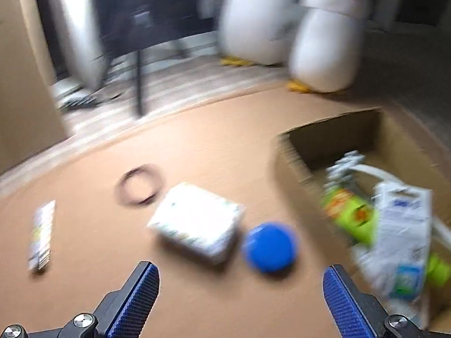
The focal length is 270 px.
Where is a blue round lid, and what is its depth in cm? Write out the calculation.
Location: (269, 247)
Edge pixels: (242, 249), (297, 249)
Apparent size = 297 - 242 = 55 px
True size ≈ 5.4 cm
Depth = focal length * true size / apparent size = 270 * 5.4 / 55 = 26.5 cm
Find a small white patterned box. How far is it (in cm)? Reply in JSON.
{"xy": [196, 223], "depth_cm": 24.7}
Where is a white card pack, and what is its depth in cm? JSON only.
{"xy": [402, 236], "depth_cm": 21.4}
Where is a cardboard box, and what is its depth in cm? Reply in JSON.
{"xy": [367, 133], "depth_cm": 33.9}
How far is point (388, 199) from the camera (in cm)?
22.9
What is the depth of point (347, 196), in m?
0.257
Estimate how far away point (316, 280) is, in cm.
24.9
